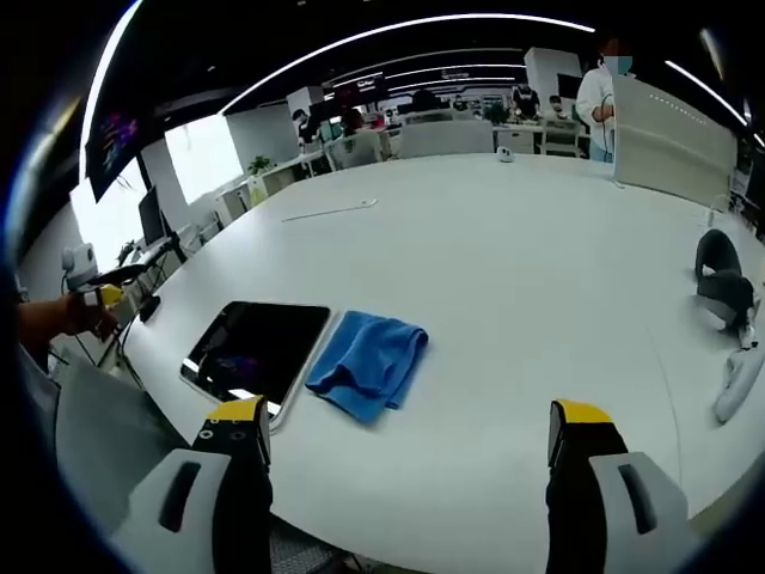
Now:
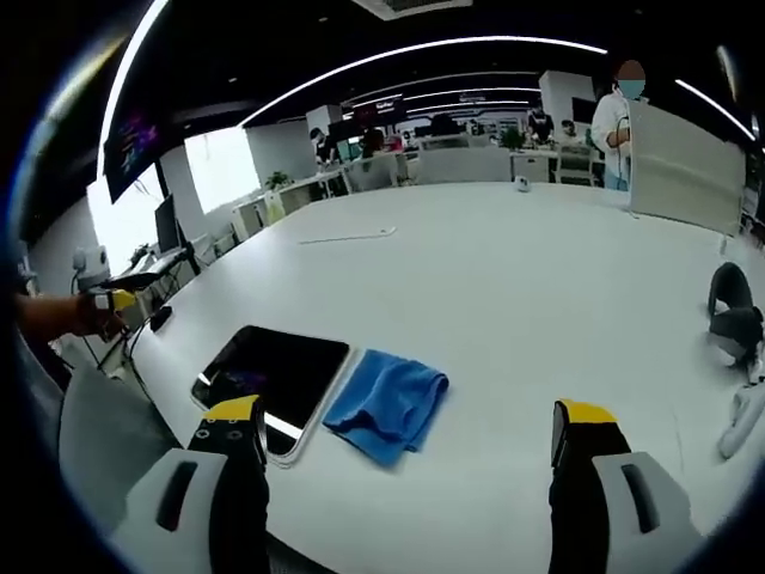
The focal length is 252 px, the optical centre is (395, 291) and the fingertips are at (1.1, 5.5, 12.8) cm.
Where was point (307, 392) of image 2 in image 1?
[291, 360]
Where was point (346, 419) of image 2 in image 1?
[325, 377]
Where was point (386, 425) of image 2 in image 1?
[365, 380]
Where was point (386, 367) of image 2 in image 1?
[365, 325]
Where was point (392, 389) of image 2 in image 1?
[372, 346]
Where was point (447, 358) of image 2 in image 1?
[430, 319]
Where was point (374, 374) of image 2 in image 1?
[353, 332]
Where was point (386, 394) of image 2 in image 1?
[366, 350]
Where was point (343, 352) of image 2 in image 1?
[325, 316]
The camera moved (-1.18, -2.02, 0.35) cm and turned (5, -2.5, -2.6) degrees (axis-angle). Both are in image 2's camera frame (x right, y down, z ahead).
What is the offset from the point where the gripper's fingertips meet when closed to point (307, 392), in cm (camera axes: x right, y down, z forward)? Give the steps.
In image 1: (291, 360)
Lens distortion: too large to triangulate
Estimated depth: about 24.0 cm
Right of the camera: about -9.3 cm
Down from the camera: about 10.8 cm
From the fingertips = (right, down, depth) - fingertips = (-9.3, 10.8, 24.0) - (1.1, 5.5, 12.8) = (-10.4, 5.3, 11.2) cm
If I closed now, would that point be between the fingertips? no
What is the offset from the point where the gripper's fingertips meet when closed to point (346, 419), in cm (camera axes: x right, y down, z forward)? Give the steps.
In image 1: (325, 377)
Lens distortion: too large to triangulate
Estimated depth: about 19.0 cm
Right of the camera: about -4.2 cm
Down from the camera: about 10.8 cm
From the fingertips = (right, down, depth) - fingertips = (-4.2, 10.8, 19.0) - (1.1, 5.5, 12.8) = (-5.3, 5.3, 6.2) cm
If I closed now, would that point be between the fingertips? no
